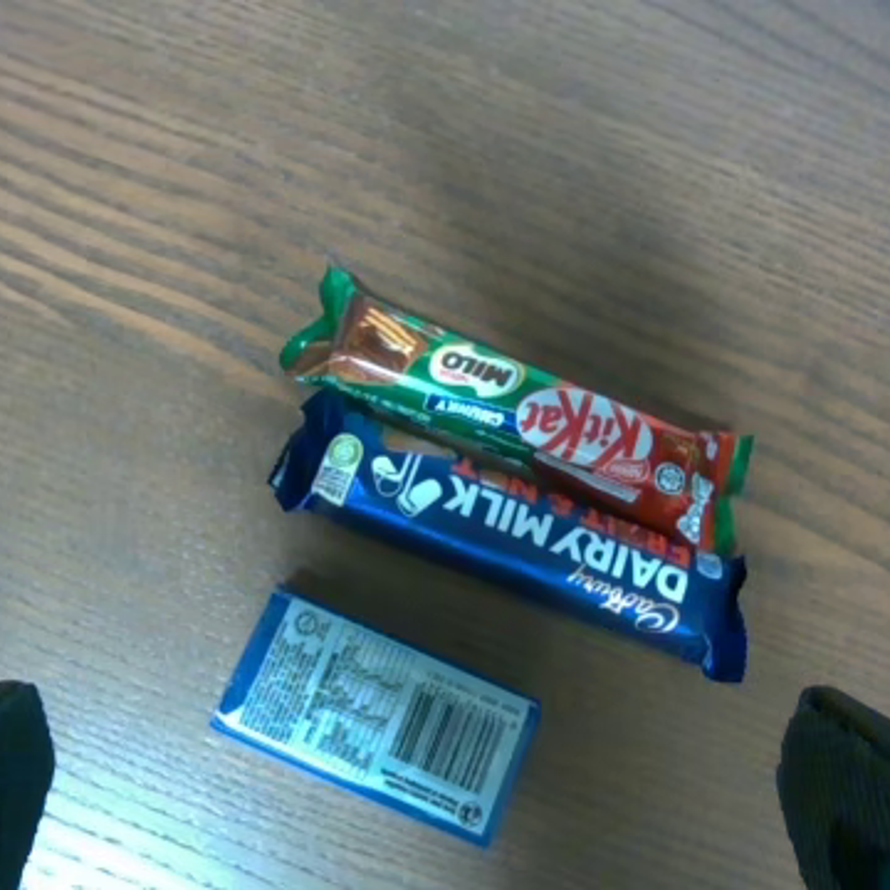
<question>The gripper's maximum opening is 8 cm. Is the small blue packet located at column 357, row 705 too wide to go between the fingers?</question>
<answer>No.</answer>
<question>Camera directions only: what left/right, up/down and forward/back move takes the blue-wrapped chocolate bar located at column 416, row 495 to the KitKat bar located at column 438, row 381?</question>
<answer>Right: 0.6 cm; up: 3.2 cm; forward: 0.6 cm.</answer>
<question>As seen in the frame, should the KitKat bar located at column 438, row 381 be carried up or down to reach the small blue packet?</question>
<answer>Down.</answer>
